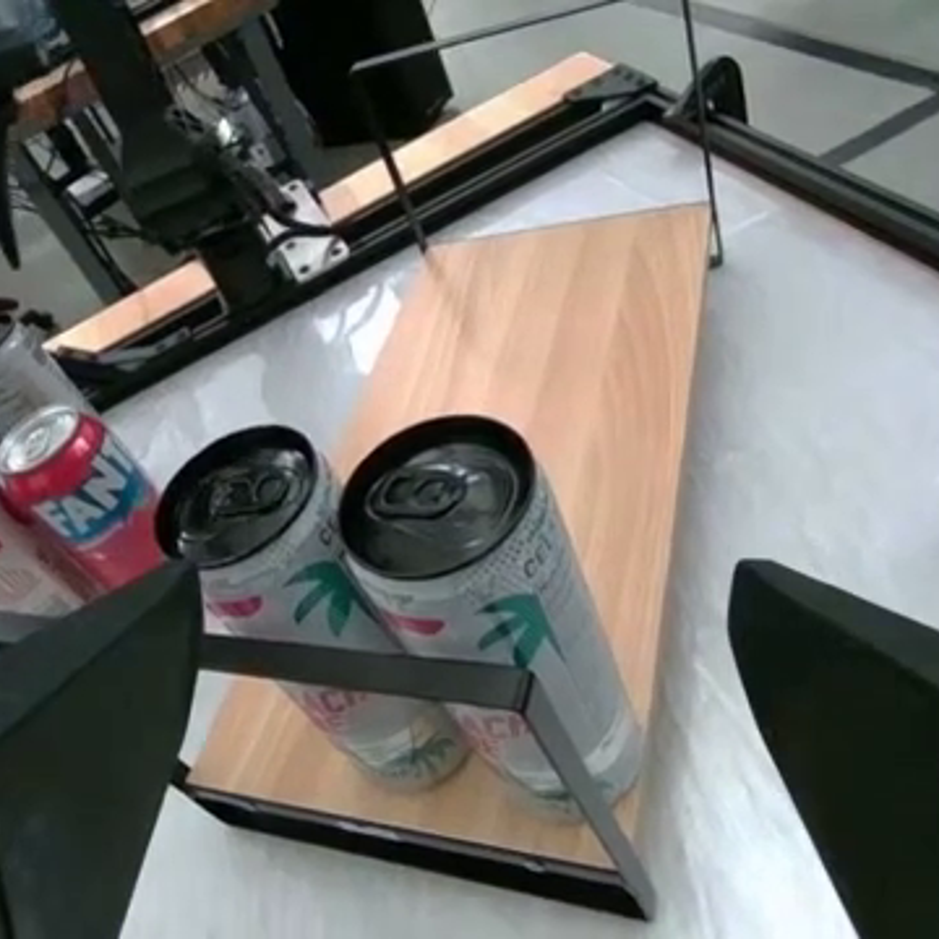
the dark lid at (436, 494) width (cm) = 5.3
the dark lid at (436, 494) range from camera (cm) = 22.0
distance from the silver can at (460, 549) to the dark lid at (436, 494) (cm) = 2.0
range to the red Fanta can at (71, 478) (cm) = 48.4
